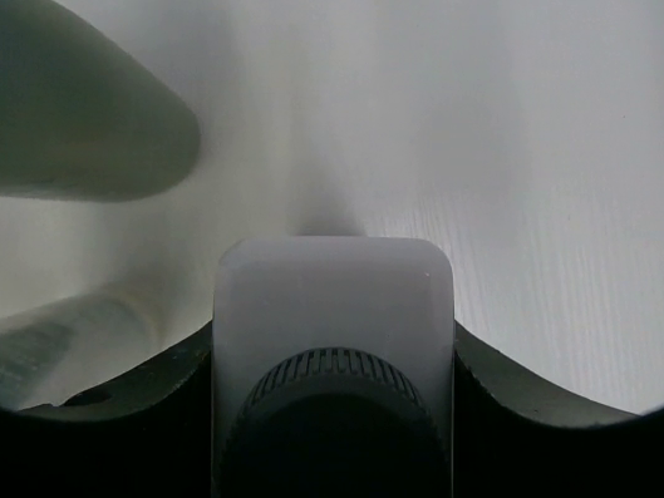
Guess how far the spot at (67, 118) is from the lens.
~132 millimetres.
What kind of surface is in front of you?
It is a plain, whitish surface with faint fine lines on part of it.
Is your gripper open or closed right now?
It looks partly open, with its dark fingers on either side of a pale, squarish object.
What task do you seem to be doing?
I seem to be handling a pale, squarish object with a dark ridged round part, perhaps to pick it up or put it down.
What depth does the camera see the surface at (244, 122) at?
~248 millimetres.
So how far is the surface at (630, 192) from the spot at (67, 118)?
~260 millimetres.
Give me the depth of the surface at (324, 305).
~88 millimetres.
